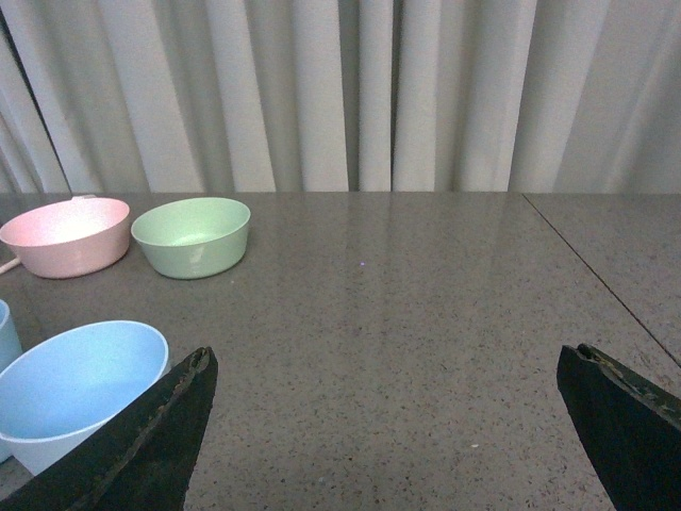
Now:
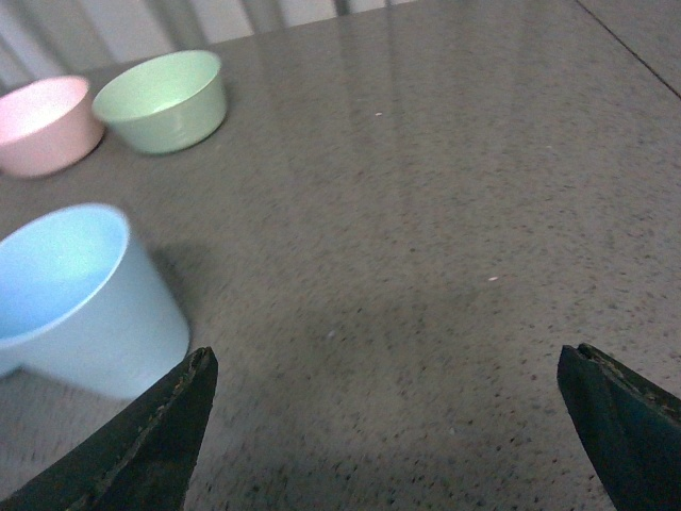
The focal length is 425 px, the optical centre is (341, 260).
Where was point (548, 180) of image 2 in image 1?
[523, 361]
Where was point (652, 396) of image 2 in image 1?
on the gripper
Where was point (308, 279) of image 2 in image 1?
[303, 421]
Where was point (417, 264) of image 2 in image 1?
[406, 422]
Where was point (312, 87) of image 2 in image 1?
[322, 245]
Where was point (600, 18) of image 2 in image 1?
[561, 233]
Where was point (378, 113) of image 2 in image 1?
[378, 278]
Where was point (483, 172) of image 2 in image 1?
[467, 346]
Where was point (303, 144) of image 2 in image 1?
[310, 293]
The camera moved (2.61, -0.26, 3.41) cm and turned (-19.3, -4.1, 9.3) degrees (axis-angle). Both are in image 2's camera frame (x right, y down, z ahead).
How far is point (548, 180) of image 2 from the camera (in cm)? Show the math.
Same point in image 1: (523, 361)
Lens distortion: small
Without the rotation = (523, 361) rotated by (19.3, 4.1, -9.3) degrees = (561, 183)
Disparity in x = 561 - 548 = 13 px
Pixels from centre = 561 - 341 = 220 px
Depth = (focal length * move right - pixels from centre * move ahead) / disparity = (425 * 2.61 - 220 * 3.41) / 13 = (1109.25 - 750.2) / 13 = 359.05 / 13 = 27.6 cm
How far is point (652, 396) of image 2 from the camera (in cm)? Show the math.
Same point in image 1: it moves with the camera, so can't triangulate
Depth by eye ≈ 7.7 cm
